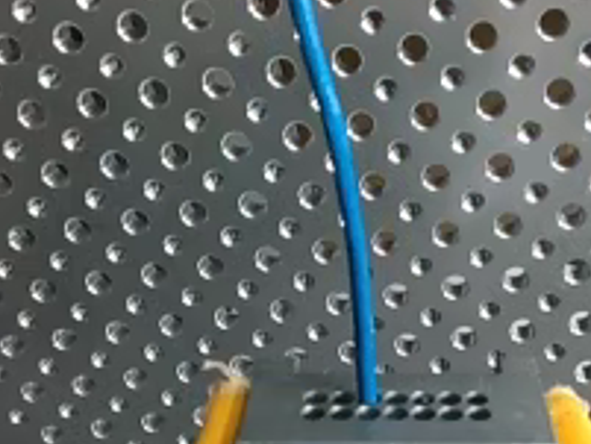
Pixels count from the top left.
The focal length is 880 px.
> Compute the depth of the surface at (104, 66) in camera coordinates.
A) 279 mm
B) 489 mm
A
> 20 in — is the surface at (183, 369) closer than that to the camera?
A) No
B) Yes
B
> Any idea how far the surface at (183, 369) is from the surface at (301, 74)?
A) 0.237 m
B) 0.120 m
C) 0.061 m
B
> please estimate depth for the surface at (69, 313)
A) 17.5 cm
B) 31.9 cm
B
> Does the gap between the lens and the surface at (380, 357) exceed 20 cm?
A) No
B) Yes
B
